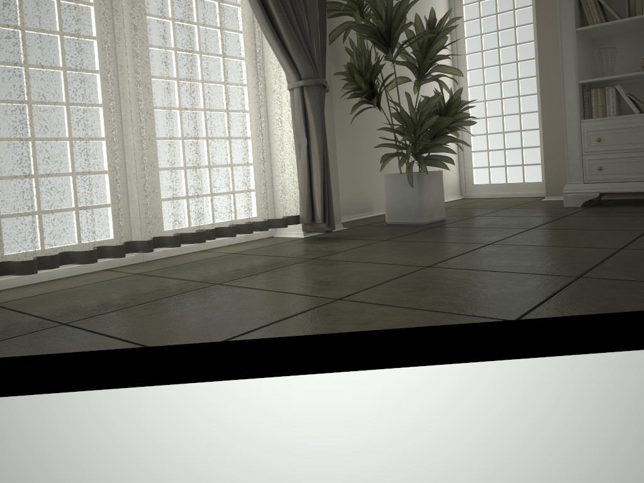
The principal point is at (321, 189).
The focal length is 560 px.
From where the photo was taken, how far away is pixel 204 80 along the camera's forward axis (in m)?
2.89

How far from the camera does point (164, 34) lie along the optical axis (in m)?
2.68

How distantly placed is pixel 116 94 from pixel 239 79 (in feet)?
2.34

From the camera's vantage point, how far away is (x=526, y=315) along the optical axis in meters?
1.49

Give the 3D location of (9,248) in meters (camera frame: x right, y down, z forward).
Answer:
(-1.23, 0.24, 2.19)

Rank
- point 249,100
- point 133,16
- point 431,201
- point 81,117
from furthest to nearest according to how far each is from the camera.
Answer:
point 431,201, point 249,100, point 133,16, point 81,117

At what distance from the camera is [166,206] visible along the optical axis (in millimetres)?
2704

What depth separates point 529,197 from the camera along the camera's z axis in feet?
17.7

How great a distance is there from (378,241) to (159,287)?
4.33 feet

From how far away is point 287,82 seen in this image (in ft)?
11.0

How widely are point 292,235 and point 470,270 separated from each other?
165 cm

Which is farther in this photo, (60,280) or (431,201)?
(431,201)

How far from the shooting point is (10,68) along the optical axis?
215cm

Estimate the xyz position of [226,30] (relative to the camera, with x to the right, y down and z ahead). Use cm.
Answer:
(-53, -88, 308)

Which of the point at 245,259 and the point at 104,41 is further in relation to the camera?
the point at 245,259

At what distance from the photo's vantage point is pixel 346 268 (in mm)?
2347

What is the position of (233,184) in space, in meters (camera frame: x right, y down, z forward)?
(-0.48, -0.02, 2.97)

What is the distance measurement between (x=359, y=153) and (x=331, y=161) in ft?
2.62

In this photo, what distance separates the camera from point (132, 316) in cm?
178

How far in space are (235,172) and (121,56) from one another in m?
0.85

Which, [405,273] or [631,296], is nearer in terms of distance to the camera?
[631,296]

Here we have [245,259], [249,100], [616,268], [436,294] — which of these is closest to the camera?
[436,294]

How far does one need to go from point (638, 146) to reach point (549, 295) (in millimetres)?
2818
